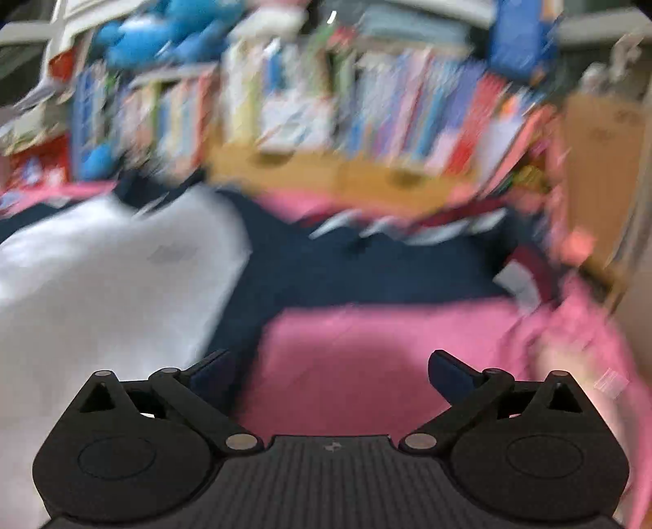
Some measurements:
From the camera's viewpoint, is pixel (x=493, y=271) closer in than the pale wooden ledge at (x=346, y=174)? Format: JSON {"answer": true}
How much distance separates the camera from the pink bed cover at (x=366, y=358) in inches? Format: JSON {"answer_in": 10.0}
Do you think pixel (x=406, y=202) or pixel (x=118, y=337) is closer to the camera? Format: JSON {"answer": "pixel (x=118, y=337)"}
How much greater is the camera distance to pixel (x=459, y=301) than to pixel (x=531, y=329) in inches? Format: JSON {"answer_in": 2.0}
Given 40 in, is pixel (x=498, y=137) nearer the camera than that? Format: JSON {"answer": true}
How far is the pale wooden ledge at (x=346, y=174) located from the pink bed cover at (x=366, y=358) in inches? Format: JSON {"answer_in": 14.0}
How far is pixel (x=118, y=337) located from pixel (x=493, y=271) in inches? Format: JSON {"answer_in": 17.7}
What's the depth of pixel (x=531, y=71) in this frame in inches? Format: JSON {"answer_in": 14.3}
